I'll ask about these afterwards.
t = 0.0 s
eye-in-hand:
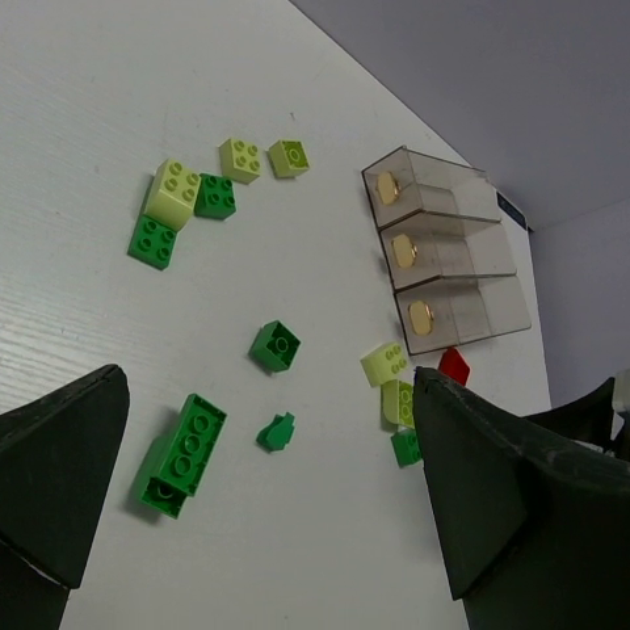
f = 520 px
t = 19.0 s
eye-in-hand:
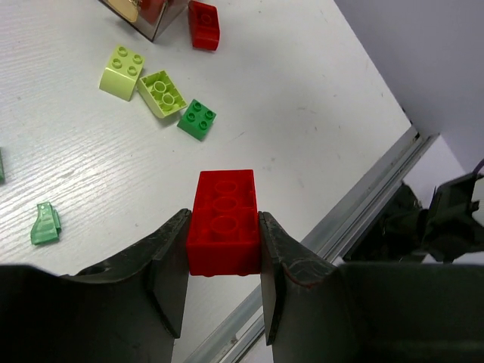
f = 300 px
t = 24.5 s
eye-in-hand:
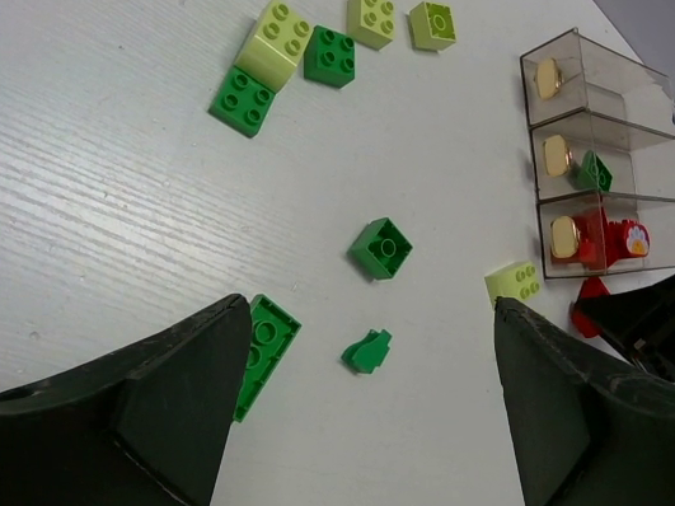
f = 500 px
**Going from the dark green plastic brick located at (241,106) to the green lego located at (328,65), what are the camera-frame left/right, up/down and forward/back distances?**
5.1 centimetres right, then 3.7 centimetres up, then 3.2 centimetres forward.

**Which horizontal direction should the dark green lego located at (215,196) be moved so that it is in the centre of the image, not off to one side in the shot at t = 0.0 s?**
Right.

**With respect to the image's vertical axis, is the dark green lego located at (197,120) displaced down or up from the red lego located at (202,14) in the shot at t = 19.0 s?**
Down.

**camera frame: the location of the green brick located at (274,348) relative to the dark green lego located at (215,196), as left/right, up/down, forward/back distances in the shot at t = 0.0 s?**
5.0 centimetres right, then 13.0 centimetres down, then 0.3 centimetres forward.

